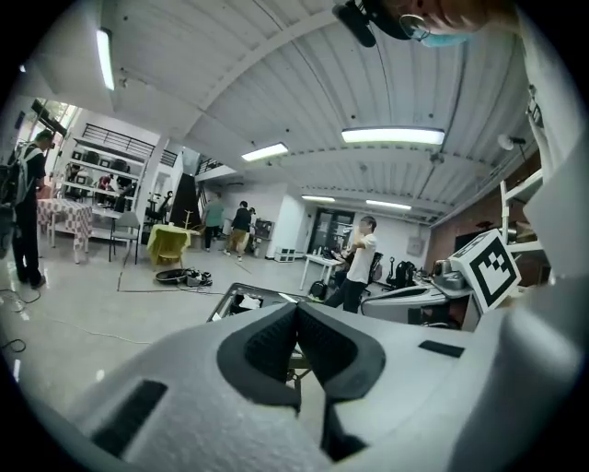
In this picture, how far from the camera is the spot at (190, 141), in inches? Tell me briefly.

The distance between the lens and the spot at (190, 141) is 105.1 inches.

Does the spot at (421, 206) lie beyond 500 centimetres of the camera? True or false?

False.

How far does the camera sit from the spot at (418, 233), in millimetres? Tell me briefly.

The spot at (418, 233) has a depth from the camera of 4184 millimetres.

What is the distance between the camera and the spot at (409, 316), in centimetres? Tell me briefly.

The camera is separated from the spot at (409, 316) by 11.4 centimetres.

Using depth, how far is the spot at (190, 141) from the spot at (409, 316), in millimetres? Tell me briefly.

The spot at (409, 316) lies at a distance from the spot at (190, 141) of about 4556 millimetres.

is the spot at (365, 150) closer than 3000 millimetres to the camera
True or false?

True.

